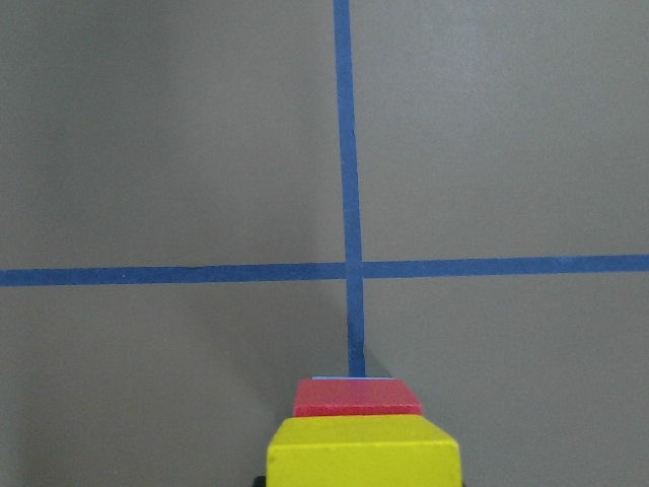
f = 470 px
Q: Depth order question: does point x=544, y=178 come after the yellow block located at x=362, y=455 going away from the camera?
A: Yep.
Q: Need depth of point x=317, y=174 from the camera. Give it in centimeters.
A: ~28.5 cm.
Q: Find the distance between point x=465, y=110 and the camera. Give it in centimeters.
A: ~28.6 cm.
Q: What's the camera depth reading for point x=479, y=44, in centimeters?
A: ~28.9 cm.
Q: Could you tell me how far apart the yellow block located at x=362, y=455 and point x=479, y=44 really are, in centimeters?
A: ~25.0 cm.
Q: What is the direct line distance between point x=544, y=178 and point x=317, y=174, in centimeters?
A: ~13.6 cm.
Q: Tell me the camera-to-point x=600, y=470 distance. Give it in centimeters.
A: ~27.1 cm.
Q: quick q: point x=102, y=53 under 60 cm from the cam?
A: Yep.
